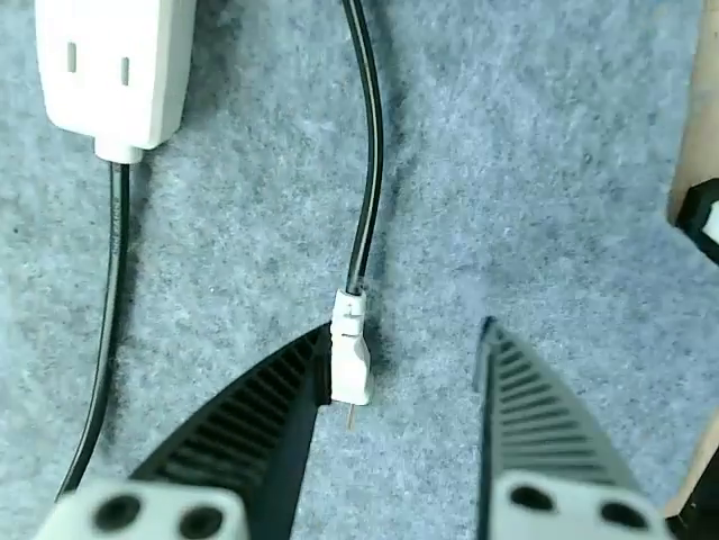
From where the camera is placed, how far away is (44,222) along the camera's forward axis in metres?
0.154

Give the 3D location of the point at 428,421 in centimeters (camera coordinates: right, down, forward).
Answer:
(2.5, 5.5, 18.7)

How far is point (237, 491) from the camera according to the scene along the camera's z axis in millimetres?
81

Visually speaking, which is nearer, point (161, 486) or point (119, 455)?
point (161, 486)

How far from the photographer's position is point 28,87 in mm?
136

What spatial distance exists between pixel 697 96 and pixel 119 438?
0.219 metres

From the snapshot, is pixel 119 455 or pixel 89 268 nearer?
pixel 89 268

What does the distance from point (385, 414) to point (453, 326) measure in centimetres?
4.4

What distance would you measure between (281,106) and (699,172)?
0.117 metres

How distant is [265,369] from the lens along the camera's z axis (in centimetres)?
11.0

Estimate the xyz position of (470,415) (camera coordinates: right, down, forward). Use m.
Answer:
(0.040, 0.052, 0.185)

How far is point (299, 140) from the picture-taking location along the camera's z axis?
5.52 inches

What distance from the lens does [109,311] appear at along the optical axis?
164 millimetres

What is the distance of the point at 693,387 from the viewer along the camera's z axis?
0.578 feet

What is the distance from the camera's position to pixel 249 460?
0.287ft

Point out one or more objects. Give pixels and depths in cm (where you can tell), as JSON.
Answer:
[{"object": "small white plug", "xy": [351, 366], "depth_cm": 16.1}, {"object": "grey carpet", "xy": [563, 169], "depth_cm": 14.2}, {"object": "outlet block", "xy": [112, 66], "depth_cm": 11.4}, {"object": "limp black cord", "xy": [374, 169]}]

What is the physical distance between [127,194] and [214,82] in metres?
0.041
